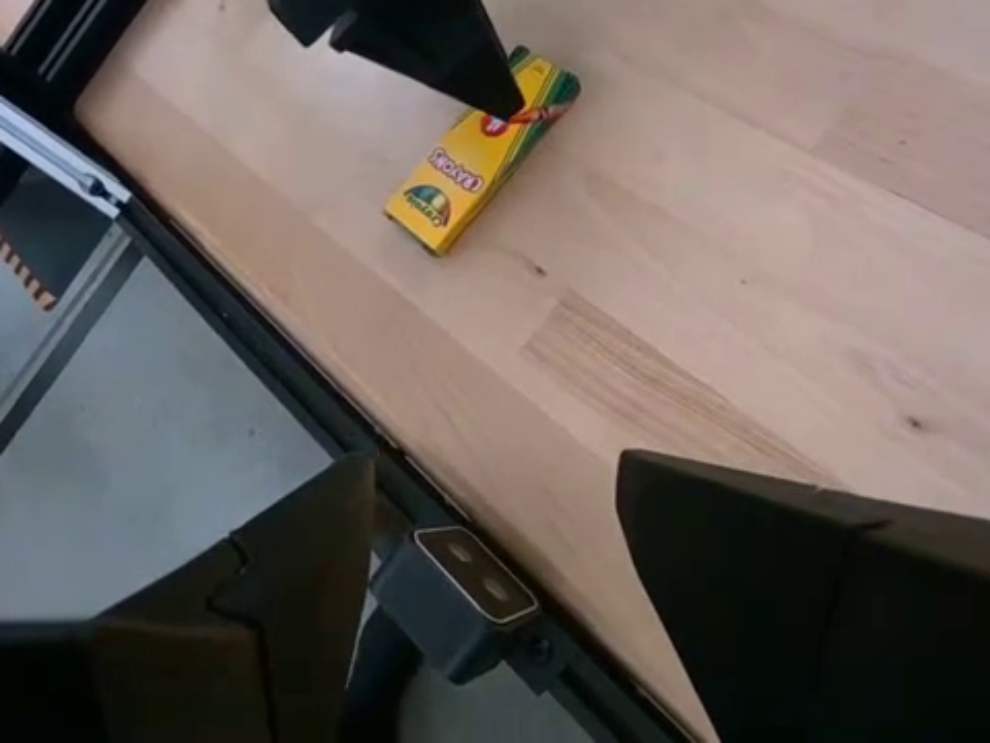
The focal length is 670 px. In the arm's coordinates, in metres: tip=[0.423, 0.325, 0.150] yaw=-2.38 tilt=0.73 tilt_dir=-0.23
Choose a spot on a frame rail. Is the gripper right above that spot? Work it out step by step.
Frame rail: at (194, 310)
Going straight down, the gripper lands at: (660, 509)
Error right in the picture ≈ -0.235 m
Error up in the picture ≈ 0.108 m
Picture right, in the arm's axes = (cos(yaw), sin(yaw)) = (cos(-2.38), sin(-2.38)) = (-0.724, -0.690)
Picture up, in the arm's axes = (-sin(yaw), cos(yaw)) = (0.690, -0.724)
Move = error right · picture right + error up · picture up = -0.235 · (-0.724, -0.690) + 0.108 · (0.690, -0.724) = (0.245, 0.084) m
Target = tip + move = (0.423, 0.325) + (0.245, 0.084) = (0.668, 0.409) m
Length of the move = √(0.245² + 0.084²) = 0.259 m
Lined up (within 0.02 m)? 0.259 ≥ 0.02, so no
